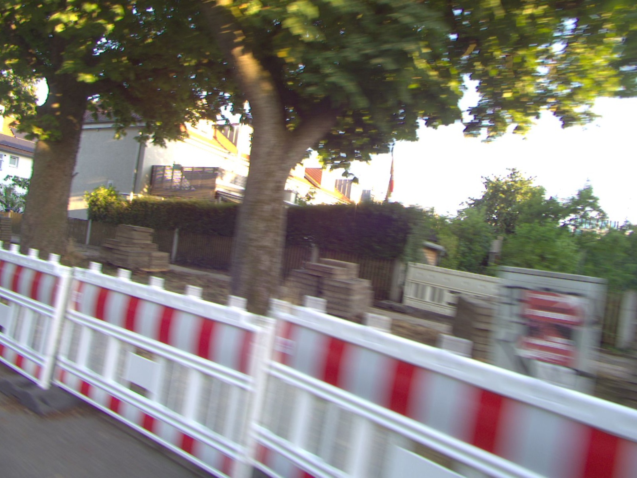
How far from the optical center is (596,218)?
17.3 m

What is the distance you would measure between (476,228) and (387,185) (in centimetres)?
429

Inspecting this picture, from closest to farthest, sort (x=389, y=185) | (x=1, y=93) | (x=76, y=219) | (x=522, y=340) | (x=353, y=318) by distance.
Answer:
1. (x=522, y=340)
2. (x=353, y=318)
3. (x=1, y=93)
4. (x=389, y=185)
5. (x=76, y=219)

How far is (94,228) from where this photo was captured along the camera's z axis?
16.1m

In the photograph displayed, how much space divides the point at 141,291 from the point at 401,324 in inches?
171

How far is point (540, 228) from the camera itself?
15.9 m

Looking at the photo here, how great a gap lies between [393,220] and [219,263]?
5.93 metres

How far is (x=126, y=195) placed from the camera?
18.5 metres

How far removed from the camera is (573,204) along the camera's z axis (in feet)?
57.7

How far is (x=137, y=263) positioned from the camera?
8.11 meters

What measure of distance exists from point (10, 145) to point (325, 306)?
38.5 metres

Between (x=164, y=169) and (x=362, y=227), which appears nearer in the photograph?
(x=362, y=227)

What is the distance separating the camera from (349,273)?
638cm

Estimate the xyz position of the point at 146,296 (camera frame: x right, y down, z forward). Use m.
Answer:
(-2.78, 0.90, 6.31)

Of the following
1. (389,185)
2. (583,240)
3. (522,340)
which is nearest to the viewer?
(522,340)

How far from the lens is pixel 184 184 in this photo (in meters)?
17.4

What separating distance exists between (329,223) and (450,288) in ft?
11.4

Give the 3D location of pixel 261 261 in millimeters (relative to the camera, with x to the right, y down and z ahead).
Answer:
(-755, 280, 5189)

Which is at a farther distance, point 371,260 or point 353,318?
point 371,260

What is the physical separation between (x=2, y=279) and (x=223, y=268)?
835cm

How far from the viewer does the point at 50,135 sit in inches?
321

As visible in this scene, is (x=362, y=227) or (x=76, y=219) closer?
(x=362, y=227)

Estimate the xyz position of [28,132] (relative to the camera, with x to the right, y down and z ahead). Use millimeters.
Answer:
(-5827, -2062, 7892)
